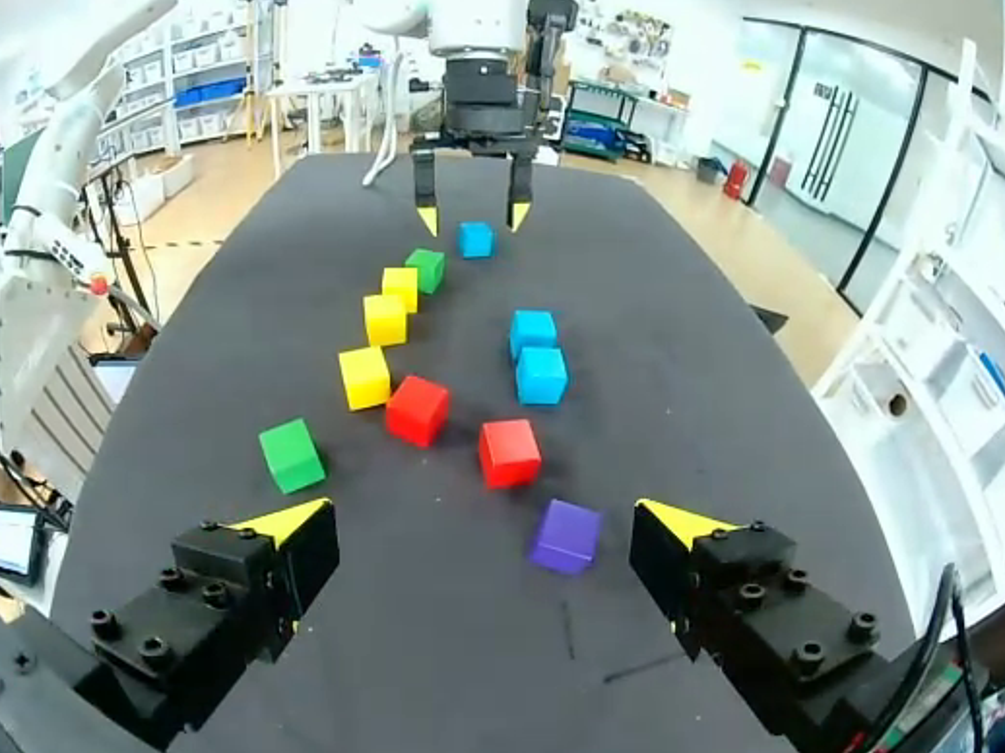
Q: If the yellow cube seen at (363, 367) tows the blue cube seen at (540, 365) behind it, which way is the pair heading in the image, right or left?
A. left
B. right
A: A.
Q: Is pulling the red cube seen at (511, 458) to the left in the photo a way to move it away from the green cube seen at (295, 464)?
A. no
B. yes
A: A.
Q: Wedging a spacer between the purple cube seen at (567, 540) and the yellow cube seen at (363, 367), should it be placed just left or right of the purple cube seen at (567, 540) in the image?
A. left
B. right
A: A.
Q: Sweeping your eyes across the image from right to left, which do you reach first, the green cube seen at (295, 464) or the purple cube seen at (567, 540)?
A. the purple cube
B. the green cube
A: A.
Q: First claim: the blue cube seen at (540, 365) is not nearer the camera than the purple cube seen at (567, 540). Second claim: the purple cube seen at (567, 540) is not nearer the camera than the blue cube seen at (540, 365). Which is mistaken, the first claim or the second claim?
A. the second claim
B. the first claim
A: A.
